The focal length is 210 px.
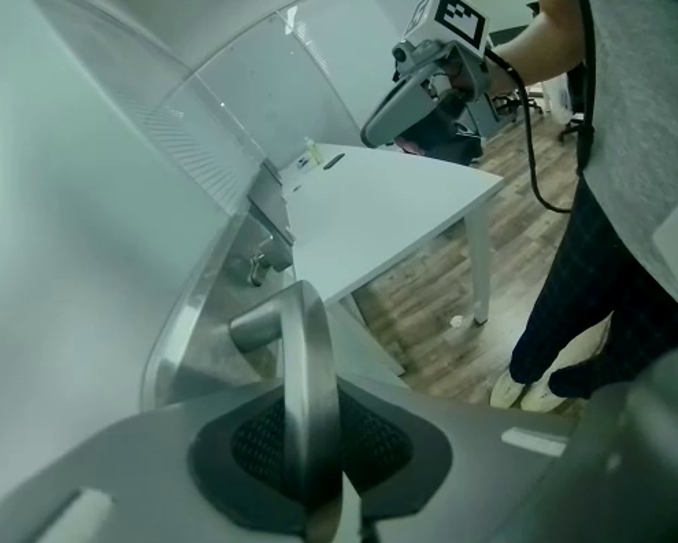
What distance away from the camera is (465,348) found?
2.684 ft

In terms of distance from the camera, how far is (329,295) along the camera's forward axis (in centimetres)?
48.0

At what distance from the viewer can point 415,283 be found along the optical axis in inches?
46.19

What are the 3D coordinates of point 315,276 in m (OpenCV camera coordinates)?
(-0.063, 0.013, 0.554)

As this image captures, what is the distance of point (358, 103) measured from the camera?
200.3 cm

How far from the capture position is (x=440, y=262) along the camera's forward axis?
1.169 m

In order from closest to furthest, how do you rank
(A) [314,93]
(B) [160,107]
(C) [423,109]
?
(C) [423,109] < (B) [160,107] < (A) [314,93]

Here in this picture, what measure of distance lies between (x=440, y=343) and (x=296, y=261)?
0.749 m

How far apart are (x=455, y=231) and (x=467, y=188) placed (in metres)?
0.916

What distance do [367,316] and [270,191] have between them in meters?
0.867

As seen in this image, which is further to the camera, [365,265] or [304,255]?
[304,255]

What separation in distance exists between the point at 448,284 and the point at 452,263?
0.469ft

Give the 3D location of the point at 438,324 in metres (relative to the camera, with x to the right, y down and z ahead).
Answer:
(0.490, 0.255, 0.951)

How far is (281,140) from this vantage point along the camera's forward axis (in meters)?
2.069

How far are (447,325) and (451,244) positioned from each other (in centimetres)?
53.4

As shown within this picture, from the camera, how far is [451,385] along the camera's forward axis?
75.3cm

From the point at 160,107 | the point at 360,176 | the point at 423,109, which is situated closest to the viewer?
the point at 423,109

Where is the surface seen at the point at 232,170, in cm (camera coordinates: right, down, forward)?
(-42.3, -41.2, 71.1)

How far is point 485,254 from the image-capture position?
58.5cm

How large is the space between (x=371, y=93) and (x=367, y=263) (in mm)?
2564

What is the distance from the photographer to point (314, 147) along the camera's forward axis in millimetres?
1300

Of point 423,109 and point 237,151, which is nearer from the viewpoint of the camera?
point 423,109
